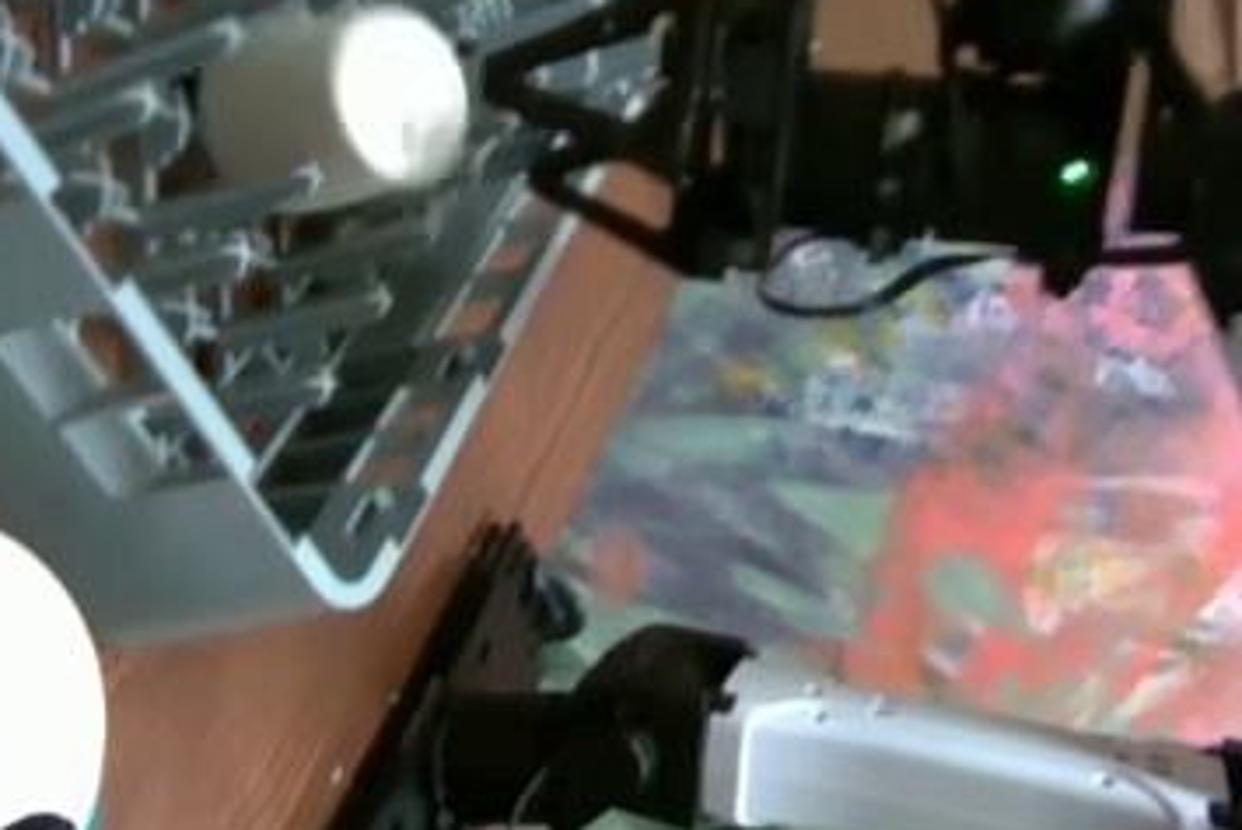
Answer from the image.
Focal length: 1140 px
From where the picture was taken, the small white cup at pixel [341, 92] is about 0.383 m away.
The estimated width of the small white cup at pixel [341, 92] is 0.065 m.
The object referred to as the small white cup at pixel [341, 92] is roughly 0.095 m long.
